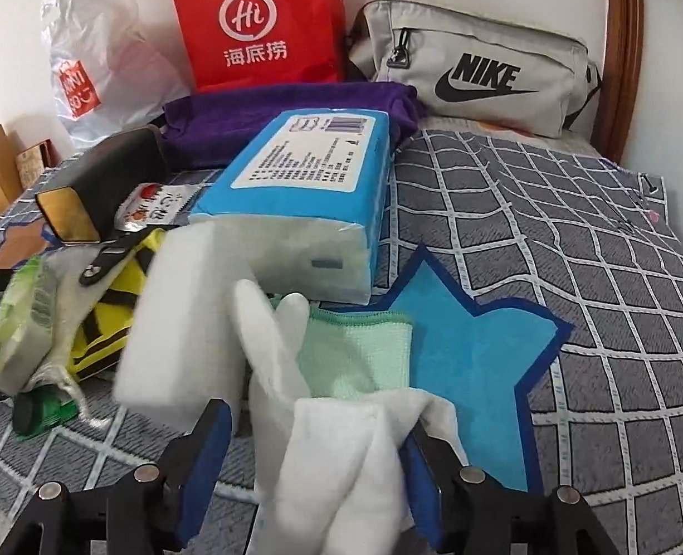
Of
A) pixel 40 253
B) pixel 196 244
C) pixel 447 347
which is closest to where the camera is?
pixel 196 244

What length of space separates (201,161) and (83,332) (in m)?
0.218

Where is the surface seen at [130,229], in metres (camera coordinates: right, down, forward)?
(-0.173, -0.045, 0.246)

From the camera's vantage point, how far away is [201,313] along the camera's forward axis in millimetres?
116

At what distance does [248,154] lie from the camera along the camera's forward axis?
0.650ft

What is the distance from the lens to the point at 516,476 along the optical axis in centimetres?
10.9

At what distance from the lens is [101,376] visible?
0.147m

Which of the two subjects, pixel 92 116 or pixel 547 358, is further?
pixel 92 116

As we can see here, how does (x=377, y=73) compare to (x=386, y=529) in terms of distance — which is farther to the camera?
(x=377, y=73)

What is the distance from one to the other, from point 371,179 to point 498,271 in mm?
90

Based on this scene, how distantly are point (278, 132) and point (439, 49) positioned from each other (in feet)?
1.000

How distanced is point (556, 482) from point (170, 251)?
7.59 inches

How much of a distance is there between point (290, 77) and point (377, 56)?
0.416 ft

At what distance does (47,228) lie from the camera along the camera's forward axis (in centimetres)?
27.6

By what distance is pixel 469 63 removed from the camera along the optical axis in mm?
365

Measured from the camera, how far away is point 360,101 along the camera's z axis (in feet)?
1.369

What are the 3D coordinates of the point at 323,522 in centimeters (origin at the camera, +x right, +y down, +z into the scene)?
(-0.4, 7.0, 8.1)

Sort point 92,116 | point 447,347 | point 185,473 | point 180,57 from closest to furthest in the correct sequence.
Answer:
point 185,473
point 447,347
point 92,116
point 180,57

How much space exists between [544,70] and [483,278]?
0.386m

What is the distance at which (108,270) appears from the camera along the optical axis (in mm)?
169

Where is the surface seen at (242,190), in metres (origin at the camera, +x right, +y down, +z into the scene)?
(-0.049, -0.044, 0.164)

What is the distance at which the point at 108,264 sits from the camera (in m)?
0.173

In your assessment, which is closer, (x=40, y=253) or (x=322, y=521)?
(x=322, y=521)
